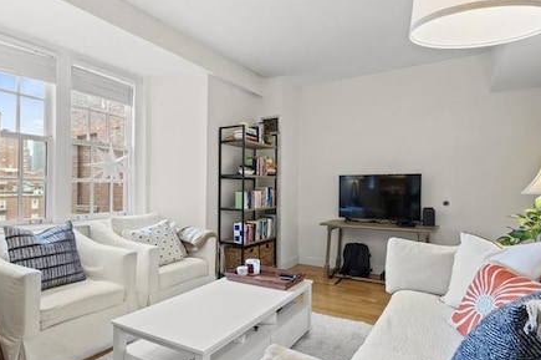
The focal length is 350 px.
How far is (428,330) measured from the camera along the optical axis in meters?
1.60

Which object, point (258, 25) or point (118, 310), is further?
point (258, 25)

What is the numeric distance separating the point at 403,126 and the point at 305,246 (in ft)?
6.56

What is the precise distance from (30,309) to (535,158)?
15.3 ft

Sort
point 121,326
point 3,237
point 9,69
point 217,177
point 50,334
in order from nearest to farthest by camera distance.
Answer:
point 121,326 → point 50,334 → point 3,237 → point 9,69 → point 217,177

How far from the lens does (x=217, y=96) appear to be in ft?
12.8

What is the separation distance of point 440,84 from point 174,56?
3.01 m

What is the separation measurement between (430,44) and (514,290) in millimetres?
1011

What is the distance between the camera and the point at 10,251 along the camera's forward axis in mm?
2099

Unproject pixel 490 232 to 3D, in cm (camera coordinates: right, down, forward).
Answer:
(241, 59, 393)

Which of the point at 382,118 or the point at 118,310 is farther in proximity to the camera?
the point at 382,118

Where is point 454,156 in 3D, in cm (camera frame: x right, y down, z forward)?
(209, -26, 412)

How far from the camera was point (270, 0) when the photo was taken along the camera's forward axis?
2789 mm

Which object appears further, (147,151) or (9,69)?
(147,151)

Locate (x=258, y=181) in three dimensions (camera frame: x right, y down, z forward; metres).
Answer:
(-0.18, 0.03, 4.55)

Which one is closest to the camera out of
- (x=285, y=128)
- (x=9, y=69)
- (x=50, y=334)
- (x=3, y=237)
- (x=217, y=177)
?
(x=50, y=334)

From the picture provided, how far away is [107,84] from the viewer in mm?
3484

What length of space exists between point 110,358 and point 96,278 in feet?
2.05

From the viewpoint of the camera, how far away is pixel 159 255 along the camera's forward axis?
294cm

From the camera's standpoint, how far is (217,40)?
3494 millimetres

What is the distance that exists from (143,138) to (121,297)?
2.02m

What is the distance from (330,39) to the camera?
3497 millimetres

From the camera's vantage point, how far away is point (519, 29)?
1.31 meters
